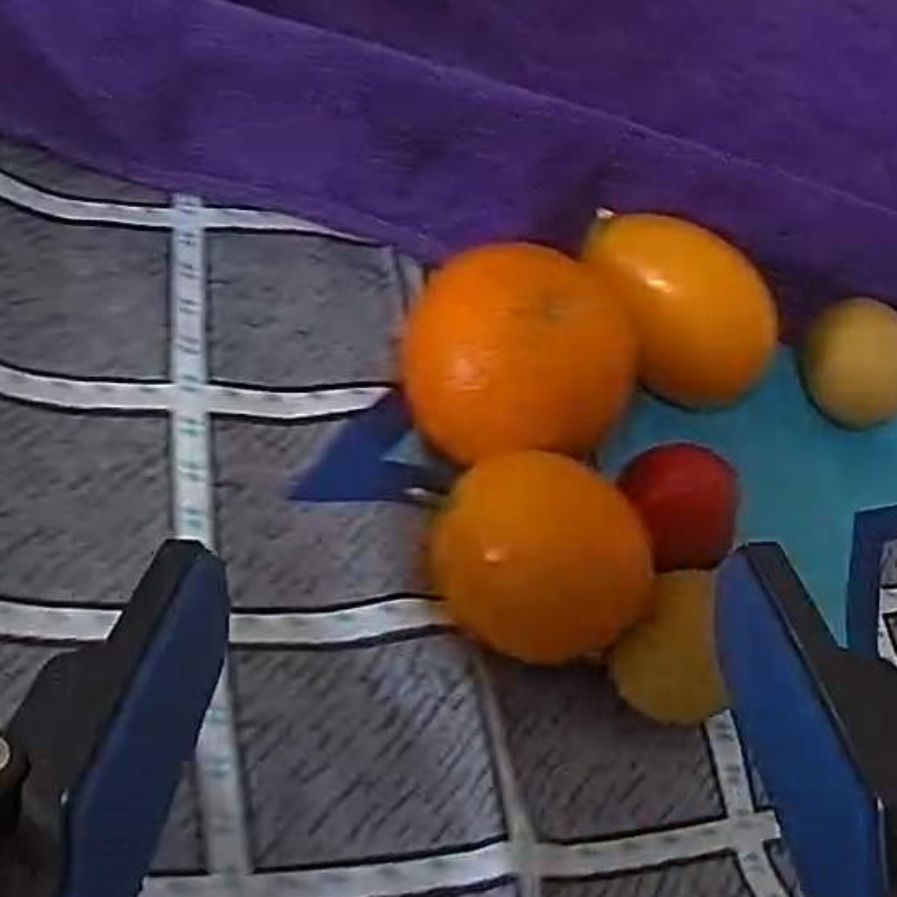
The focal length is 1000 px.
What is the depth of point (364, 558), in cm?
14.8
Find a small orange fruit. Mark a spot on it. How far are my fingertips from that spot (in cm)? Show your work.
Where the fingertips would meet: pixel (473, 565), depth ~ 13.1 cm
Small orange fruit: pixel (511, 346), depth ~ 15.2 cm
Ahead = object depth - fingertip depth = 15.2 - 13.1 = 2.1 cm
Right of the fingertips ~ 0.6 cm
Down from the fingertips ~ -2.9 cm
Straight-line distance = sqrt(ahead**2 + right**2 + down**2) = sqrt(2.1**2 + 0.6**2 + (-2.9)**2) = 3.6 cm
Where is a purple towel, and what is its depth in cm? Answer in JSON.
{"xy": [700, 26], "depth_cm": 27.9}
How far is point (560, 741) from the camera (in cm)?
13.9
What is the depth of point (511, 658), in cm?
14.5
